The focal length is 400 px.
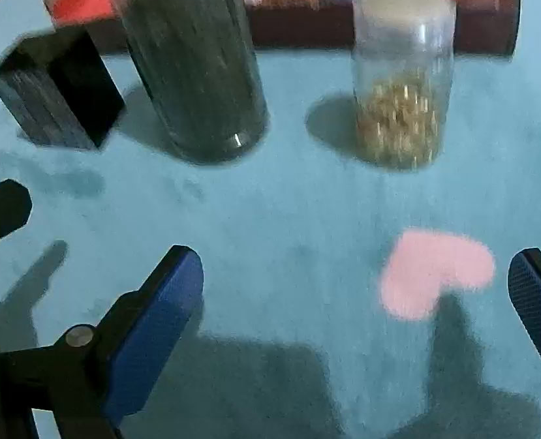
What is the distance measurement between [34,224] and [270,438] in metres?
0.171

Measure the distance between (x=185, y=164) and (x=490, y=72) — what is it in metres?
0.186

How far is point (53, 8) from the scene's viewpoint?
0.264 meters

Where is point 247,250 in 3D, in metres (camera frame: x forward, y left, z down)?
(0.173, 0.010, 0.013)

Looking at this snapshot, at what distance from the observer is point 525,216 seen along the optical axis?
15.0cm

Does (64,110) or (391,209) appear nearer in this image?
(391,209)

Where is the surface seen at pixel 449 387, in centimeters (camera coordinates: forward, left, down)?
(12.4, -5.9, 6.2)

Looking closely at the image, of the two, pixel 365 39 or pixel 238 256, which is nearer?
pixel 365 39

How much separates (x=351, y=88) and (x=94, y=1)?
262 mm

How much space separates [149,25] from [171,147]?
8.6cm

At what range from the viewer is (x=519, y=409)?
4.39 inches

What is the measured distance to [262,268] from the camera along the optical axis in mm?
167

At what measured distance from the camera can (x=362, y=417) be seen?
126 mm

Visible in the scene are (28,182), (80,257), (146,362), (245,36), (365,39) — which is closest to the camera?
(146,362)

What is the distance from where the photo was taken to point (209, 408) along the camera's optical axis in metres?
0.139

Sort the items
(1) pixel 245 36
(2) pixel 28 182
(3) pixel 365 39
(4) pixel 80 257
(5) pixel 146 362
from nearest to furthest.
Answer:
(5) pixel 146 362 < (3) pixel 365 39 < (1) pixel 245 36 < (4) pixel 80 257 < (2) pixel 28 182

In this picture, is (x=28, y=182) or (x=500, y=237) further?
(x=28, y=182)

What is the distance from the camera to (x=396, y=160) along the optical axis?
175mm

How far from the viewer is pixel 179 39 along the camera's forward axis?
0.144 metres

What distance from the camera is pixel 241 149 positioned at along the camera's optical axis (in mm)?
201

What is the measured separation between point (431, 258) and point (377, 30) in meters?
0.092

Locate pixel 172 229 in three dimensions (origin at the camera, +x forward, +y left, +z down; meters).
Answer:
(0.187, 0.046, 0.006)
